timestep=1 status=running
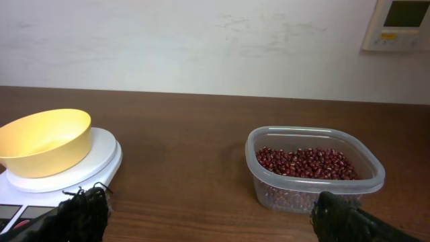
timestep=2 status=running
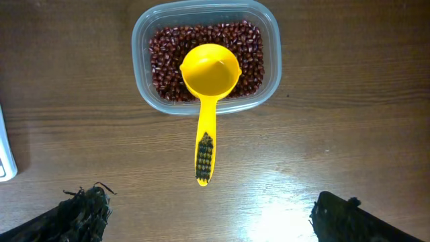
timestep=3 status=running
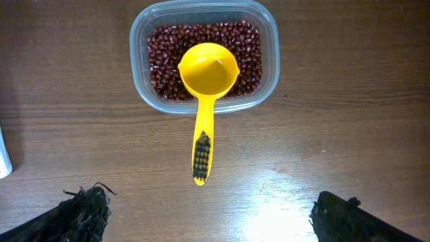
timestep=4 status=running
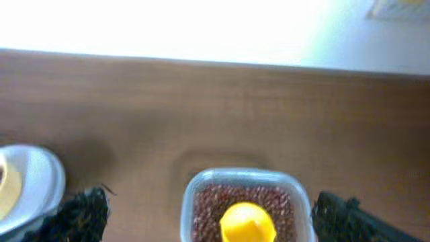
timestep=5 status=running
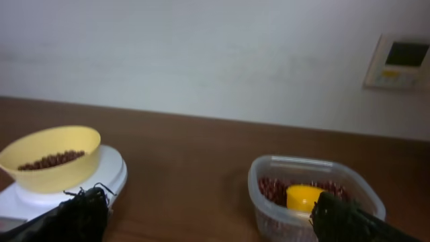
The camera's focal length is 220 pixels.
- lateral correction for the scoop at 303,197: 117 mm to the right
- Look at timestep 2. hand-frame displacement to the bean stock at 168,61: 54 mm to the left, 27 mm up, 196 mm forward
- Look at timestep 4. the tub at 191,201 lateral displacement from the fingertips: 28 mm to the left
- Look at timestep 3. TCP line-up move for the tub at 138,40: 80 mm to the left, 53 mm up
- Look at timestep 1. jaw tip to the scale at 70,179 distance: 268 mm
